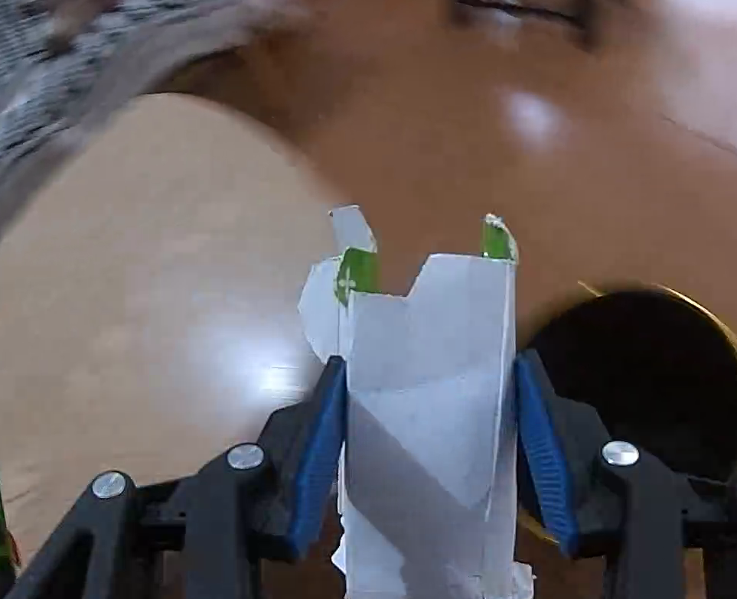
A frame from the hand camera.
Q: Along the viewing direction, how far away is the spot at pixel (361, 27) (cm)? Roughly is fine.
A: 129 cm or so.
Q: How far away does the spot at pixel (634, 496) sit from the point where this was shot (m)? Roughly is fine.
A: 0.06 m.
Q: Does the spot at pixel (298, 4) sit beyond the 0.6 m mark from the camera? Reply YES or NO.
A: YES
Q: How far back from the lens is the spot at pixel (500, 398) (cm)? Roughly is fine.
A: About 11 cm from the camera.
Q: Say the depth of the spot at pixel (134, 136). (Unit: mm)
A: Estimated at 458 mm.
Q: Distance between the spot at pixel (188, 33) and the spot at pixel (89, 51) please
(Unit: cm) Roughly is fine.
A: Close to 22 cm.
